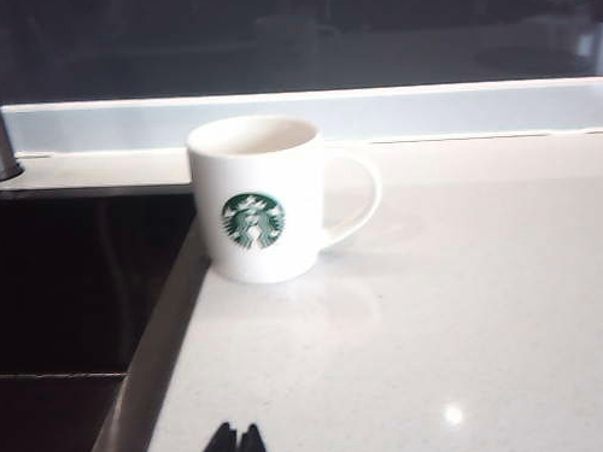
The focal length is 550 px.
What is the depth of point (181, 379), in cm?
27.4
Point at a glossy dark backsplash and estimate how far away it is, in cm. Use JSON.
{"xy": [70, 22], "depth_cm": 56.7}
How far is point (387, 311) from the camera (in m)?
0.317
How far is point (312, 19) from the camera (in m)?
0.562
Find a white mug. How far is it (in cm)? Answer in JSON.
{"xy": [255, 164], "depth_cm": 31.4}
